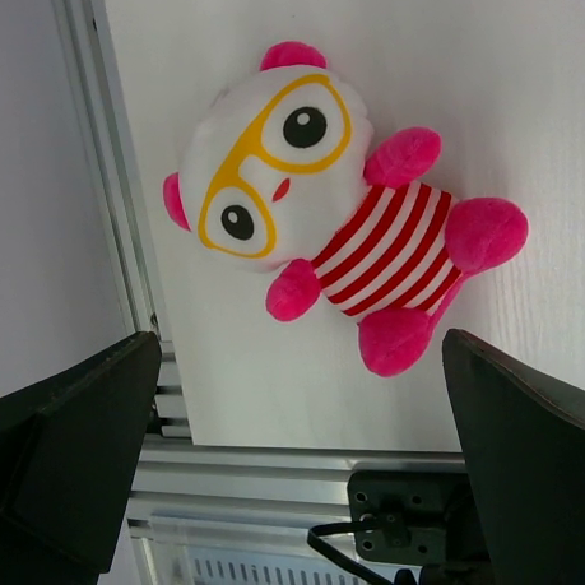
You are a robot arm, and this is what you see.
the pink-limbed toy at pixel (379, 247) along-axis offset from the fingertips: 0.099 m
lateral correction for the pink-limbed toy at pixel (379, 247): right 0.041 m
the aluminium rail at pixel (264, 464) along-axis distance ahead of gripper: 0.059 m
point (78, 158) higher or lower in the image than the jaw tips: higher
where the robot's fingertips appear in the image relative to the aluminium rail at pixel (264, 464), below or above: above
